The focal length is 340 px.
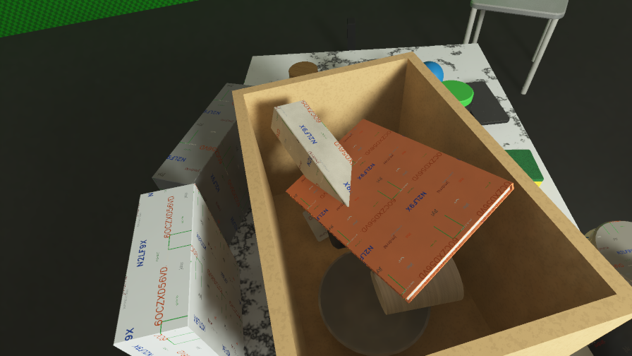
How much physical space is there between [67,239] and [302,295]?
1568 mm

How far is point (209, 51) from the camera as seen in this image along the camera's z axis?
265.1 cm

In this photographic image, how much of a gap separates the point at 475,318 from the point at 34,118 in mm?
2790

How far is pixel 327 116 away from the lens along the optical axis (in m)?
0.518

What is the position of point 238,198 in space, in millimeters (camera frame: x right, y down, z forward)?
(-127, 34, 564)

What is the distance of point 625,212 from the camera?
1427 millimetres

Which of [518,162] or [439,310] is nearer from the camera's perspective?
[439,310]

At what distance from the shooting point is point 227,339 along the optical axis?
38.3 centimetres

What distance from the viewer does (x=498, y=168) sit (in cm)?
34.4

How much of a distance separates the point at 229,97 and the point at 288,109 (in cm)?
17.1

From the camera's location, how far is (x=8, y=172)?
1.918m

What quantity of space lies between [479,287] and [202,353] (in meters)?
0.338

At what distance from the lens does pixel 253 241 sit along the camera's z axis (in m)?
0.560

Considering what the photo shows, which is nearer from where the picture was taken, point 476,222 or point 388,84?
point 476,222

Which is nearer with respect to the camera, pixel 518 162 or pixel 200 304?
pixel 200 304

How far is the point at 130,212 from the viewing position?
165.1 cm

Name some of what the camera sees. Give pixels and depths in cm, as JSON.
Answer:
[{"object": "book", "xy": [403, 205], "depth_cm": 32.7}, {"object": "box", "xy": [180, 282], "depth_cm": 30.5}, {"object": "bowl", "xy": [364, 311], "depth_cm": 46.4}, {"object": "phone", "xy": [486, 105], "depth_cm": 72.4}]

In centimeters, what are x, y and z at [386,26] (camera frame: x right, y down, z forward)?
(55.2, -117.9, 268.1)
